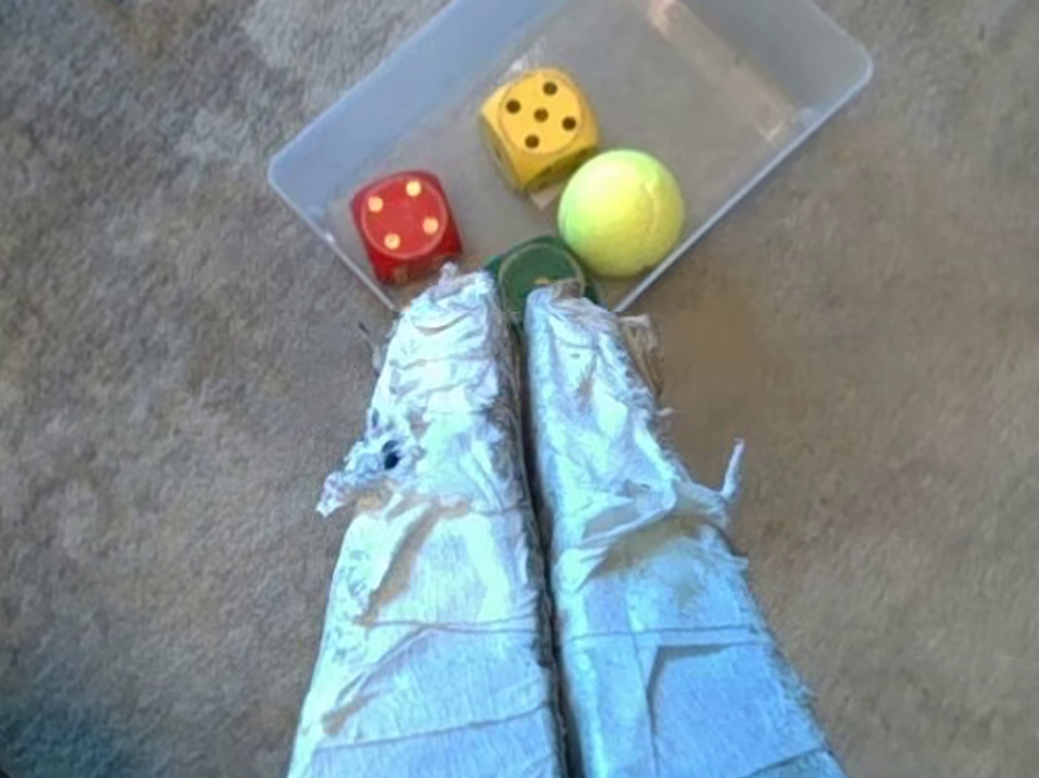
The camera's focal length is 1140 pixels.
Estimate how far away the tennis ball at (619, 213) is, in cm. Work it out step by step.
Physical size ≈ 6.4 cm
Opposite edges: (577, 256), (665, 168)
Apparent size = sqrt((665 - 577)^2 + (256 - 168)^2) = 124 px
Distance from the camera = focal length * physical size / apparent size = 1140 * 6.4 / 124 = 58.8 cm
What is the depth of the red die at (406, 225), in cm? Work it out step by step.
Physical size ≈ 4.9 cm
Opposite edges: (362, 243), (449, 209)
Apparent size = sqrt((449 - 362)^2 + (243 - 209)^2) = 93 px
Distance from the camera = focal length * physical size / apparent size = 1140 * 4.9 / 93 = 60.1 cm
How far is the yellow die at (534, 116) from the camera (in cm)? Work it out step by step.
Physical size ≈ 5.9 cm
Opposite edges: (515, 77), (564, 176)
Apparent size = sqrt((564 - 515)^2 + (176 - 77)^2) = 110 px
Distance from the camera = focal length * physical size / apparent size = 1140 * 5.9 / 110 = 61.1 cm
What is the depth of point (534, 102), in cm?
59.6
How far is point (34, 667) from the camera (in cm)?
61.6
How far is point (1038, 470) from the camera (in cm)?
61.3
